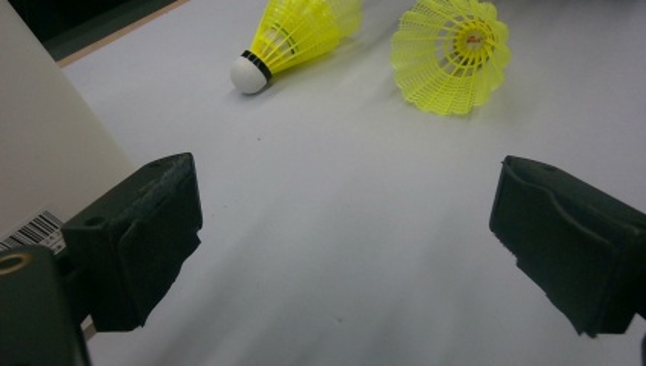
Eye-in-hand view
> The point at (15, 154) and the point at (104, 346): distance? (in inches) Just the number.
3.3
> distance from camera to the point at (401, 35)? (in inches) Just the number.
7.6
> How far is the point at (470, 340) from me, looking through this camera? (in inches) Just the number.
4.6
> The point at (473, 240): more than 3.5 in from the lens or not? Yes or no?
yes
